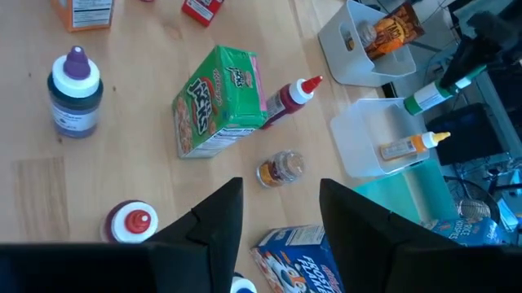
Of the red bottle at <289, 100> and the green cereal box at <220, 102>, the object closer to the gripper's fingertips is the green cereal box.
The horizontal direction the orange box at <86, 15> must move in the image to reach the red bottle is right.
For the red bottle versus the orange box at <86, 15> in the camera frame, the vertical direction is down.
